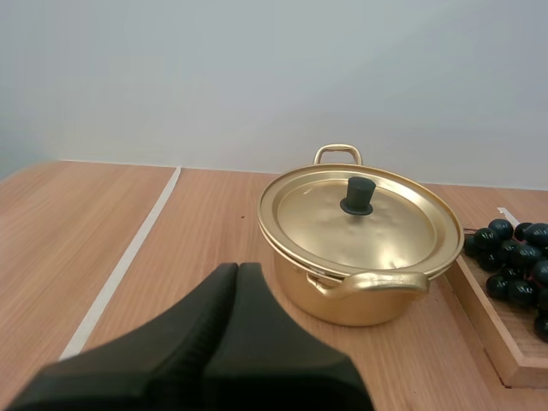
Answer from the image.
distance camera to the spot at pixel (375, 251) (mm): 249
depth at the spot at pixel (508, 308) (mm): 289
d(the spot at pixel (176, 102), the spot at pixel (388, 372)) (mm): 399
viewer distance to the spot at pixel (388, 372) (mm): 244
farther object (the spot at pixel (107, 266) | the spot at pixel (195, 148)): spot at pixel (195, 148)
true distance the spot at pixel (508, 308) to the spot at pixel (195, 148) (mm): 417
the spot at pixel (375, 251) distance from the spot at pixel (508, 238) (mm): 167
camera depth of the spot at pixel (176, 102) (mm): 449
